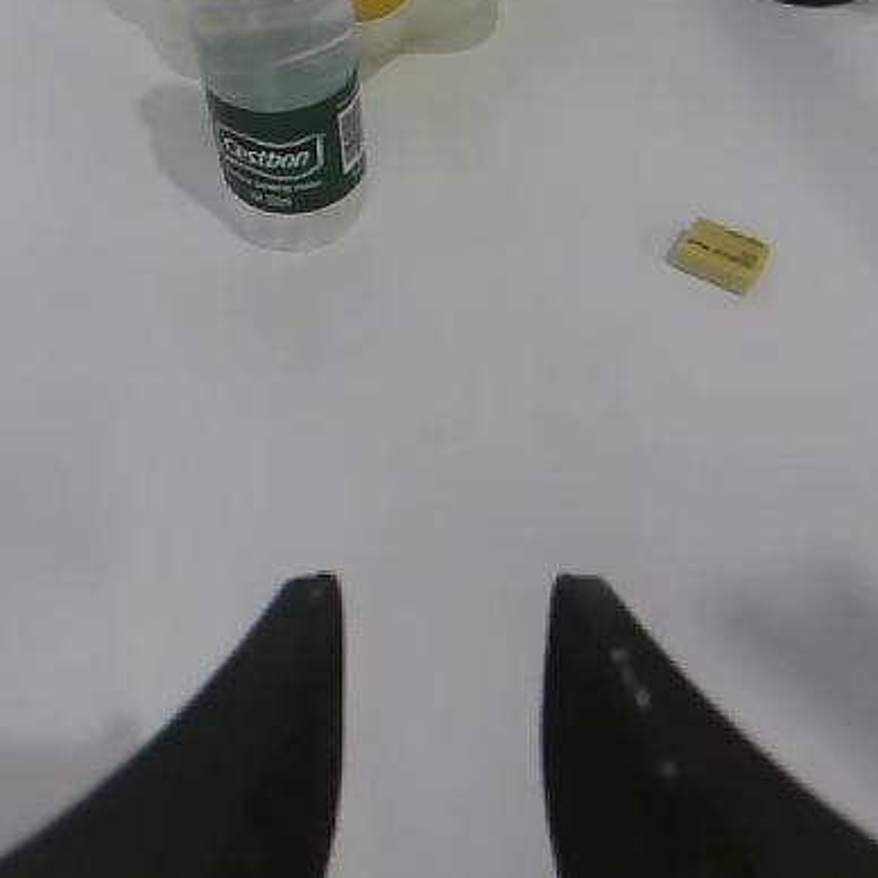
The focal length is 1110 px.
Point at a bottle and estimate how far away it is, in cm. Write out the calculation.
Position in the image: (272, 16)
Edges: (201, 62), (355, 37)
Apparent size = √((355 − 201)² + (62 − 37)²) = 156 px
Physical size ≈ 5.6 cm
Depth = focal length × physical size / apparent size = 1110 × 5.6 / 156 = 39.8 cm
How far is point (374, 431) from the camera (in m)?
0.41
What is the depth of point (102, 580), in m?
0.38
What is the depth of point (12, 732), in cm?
34.7
